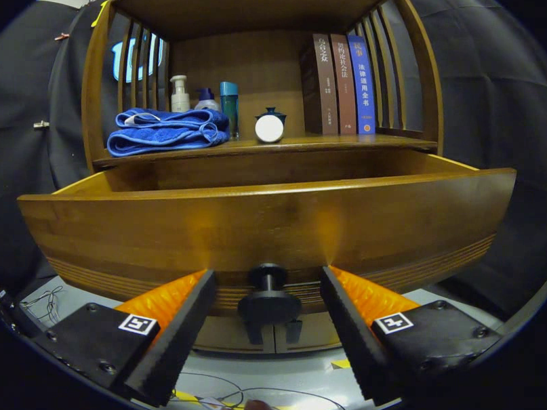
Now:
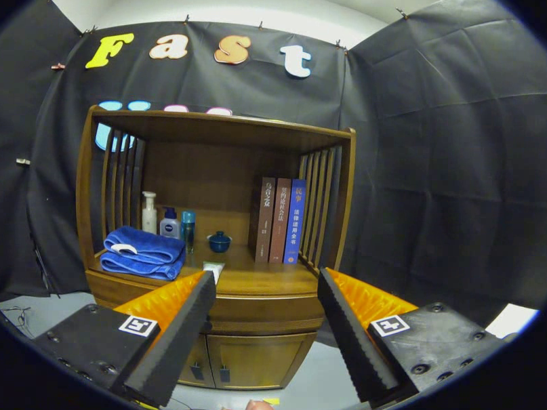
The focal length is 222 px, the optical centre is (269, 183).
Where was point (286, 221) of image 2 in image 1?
[352, 78]
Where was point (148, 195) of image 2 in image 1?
[177, 78]
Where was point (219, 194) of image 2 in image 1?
[262, 76]
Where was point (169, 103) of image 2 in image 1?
hidden
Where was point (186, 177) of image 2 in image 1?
[221, 64]
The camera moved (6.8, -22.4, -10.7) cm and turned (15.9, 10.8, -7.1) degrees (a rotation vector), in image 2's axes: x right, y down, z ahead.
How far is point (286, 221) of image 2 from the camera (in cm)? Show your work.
Match in image 1: (352, 78)
Lens distortion: too large to triangulate
Depth ≈ 57.4 cm
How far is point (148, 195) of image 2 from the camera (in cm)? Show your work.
Match in image 1: (177, 78)
Lens distortion: too large to triangulate
Depth ≈ 54.8 cm
